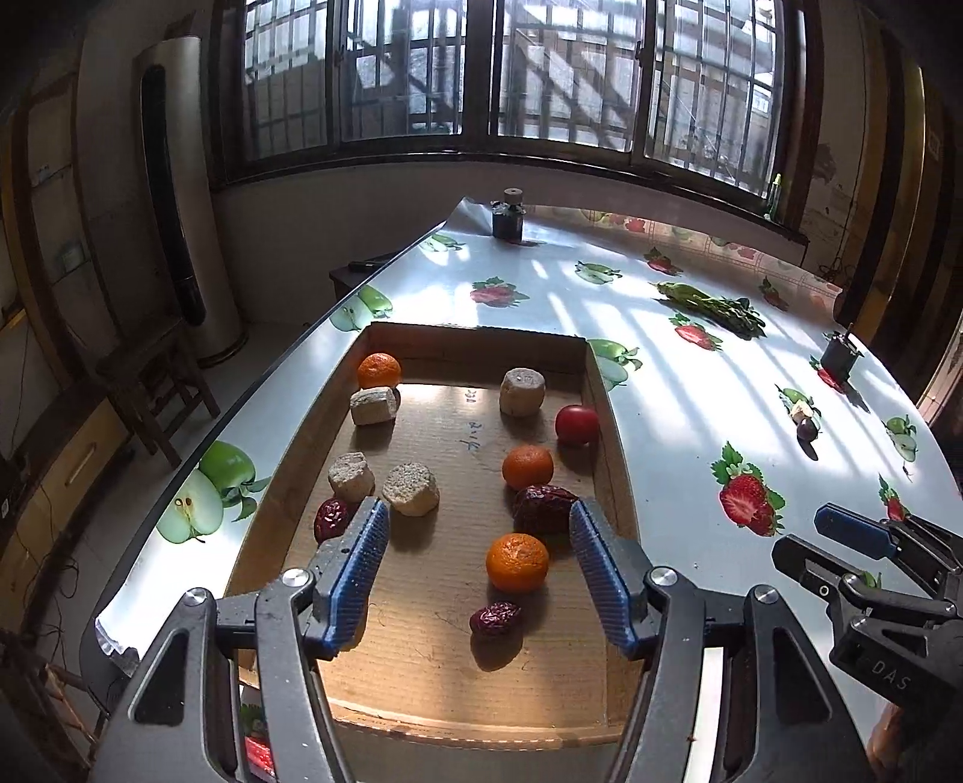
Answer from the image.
Q: Suppose the orange near (516, 564) and the red tomato near (576, 422) were aligned directly in front of the lens, one behind the other. Which would hide the other, the red tomato near (576, 422) or the orange near (516, 564)?
A: The orange
Q: If you scanned the image starting at its left edge, which would you reach last, the red tomato near (576, 422) or the pale cut chunk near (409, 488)?
A: The red tomato
Q: Which side of the pale cut chunk, right or left, should a spoon go if it must sit between the pale cut chunk and the red tomato near (576, 422) in the picture?
A: Right
